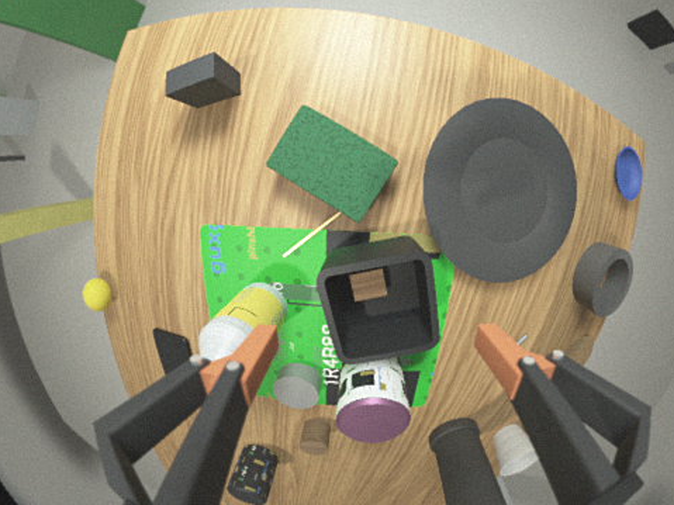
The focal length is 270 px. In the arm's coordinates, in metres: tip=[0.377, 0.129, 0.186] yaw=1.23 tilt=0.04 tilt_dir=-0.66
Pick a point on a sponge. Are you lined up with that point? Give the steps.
Sponge: at (331, 162)
Spot straight below the gripper: (371, 264)
Error right in the picture ≈ -0.038 m
Error up in the picture ≈ 0.086 m
Picture right, in the arm's axes = (cos(yaw), sin(yaw)) = (cos(1.23), sin(1.23)) = (0.334, 0.942)
Picture up, in the arm's axes = (-sin(yaw), cos(yaw)) = (-0.942, 0.334)
Move = error right * picture right + error up * picture up = -0.038 * (0.334, 0.942) + 0.086 * (-0.942, 0.334) = (-0.094, -0.007) m
Target = tip + move = (0.377, 0.129) + (-0.094, -0.007) = (0.283, 0.122) m
Distance to move = sqrt((-0.094)^2 + (-0.007)^2) = 0.094 m
Lined up (within 0.02 m)? 0.094 >= 0.02, so no
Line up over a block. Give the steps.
Block: at (367, 283)
Spot straight below the gripper: (371, 264)
Error right in the picture ≈ -0.002 m
Error up in the picture ≈ -0.037 m
Picture right, in the arm's axes = (cos(yaw), sin(yaw)) = (cos(1.23), sin(1.23)) = (0.334, 0.942)
Picture up, in the arm's axes = (-sin(yaw), cos(yaw)) = (-0.942, 0.334)
Move = error right * picture right + error up * picture up = -0.002 * (0.334, 0.942) + (-0.037) * (-0.942, 0.334) = (0.034, -0.014) m
Target = tip + move = (0.377, 0.129) + (0.034, -0.014) = (0.411, 0.115) m
Distance to move = sqrt(0.034^2 + (-0.014)^2) = 0.037 m
Lined up already (within 0.02 m)? 0.037 >= 0.02, so no
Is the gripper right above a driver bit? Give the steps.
Driver bit: at (311, 234)
Spot straight below the gripper: (371, 264)
Error right in the picture ≈ -0.063 m
Error up in the picture ≈ 0.012 m
Picture right, in the arm's axes = (cos(yaw), sin(yaw)) = (cos(1.23), sin(1.23)) = (0.334, 0.942)
Picture up, in the arm's axes = (-sin(yaw), cos(yaw)) = (-0.942, 0.334)
Move = error right * picture right + error up * picture up = -0.063 * (0.334, 0.942) + 0.012 * (-0.942, 0.334) = (-0.032, -0.055) m
Target = tip + move = (0.377, 0.129) + (-0.032, -0.055) = (0.345, 0.074) m
Distance to move = sqrt((-0.032)^2 + (-0.055)^2) = 0.064 m
Lined up (within 0.02 m)? 0.064 >= 0.02, so no
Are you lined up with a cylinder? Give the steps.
Cylinder: at (297, 386)
Spot straight below the gripper: (371, 264)
Error right in the picture ≈ -0.087 m
Error up in the picture ≈ -0.180 m
Picture right, in the arm's axes = (cos(yaw), sin(yaw)) = (cos(1.23), sin(1.23)) = (0.334, 0.942)
Picture up, in the arm's axes = (-sin(yaw), cos(yaw)) = (-0.942, 0.334)
Move = error right * picture right + error up * picture up = -0.087 * (0.334, 0.942) + (-0.180) * (-0.942, 0.334) = (0.141, -0.142) m
Target = tip + move = (0.377, 0.129) + (0.141, -0.142) = (0.518, -0.013) m
Distance to move = sqrt(0.141^2 + (-0.142)^2) = 0.200 m
Lined up (within 0.02 m)? 0.200 >= 0.02, so no
